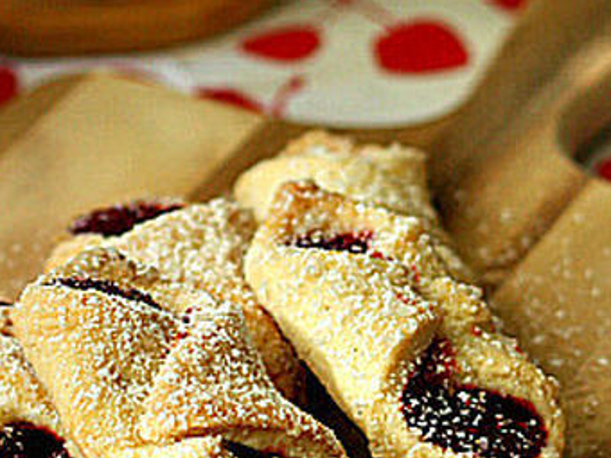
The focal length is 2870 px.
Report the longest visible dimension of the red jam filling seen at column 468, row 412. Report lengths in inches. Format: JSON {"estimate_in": 1.0}
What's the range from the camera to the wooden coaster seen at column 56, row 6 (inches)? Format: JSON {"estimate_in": 25.5}
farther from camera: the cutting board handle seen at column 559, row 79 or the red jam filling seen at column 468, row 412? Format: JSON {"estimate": "cutting board handle"}
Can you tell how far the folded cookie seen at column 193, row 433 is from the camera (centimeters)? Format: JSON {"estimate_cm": 47.1}
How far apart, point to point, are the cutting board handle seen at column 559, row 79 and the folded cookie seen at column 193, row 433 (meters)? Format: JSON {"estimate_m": 0.179}
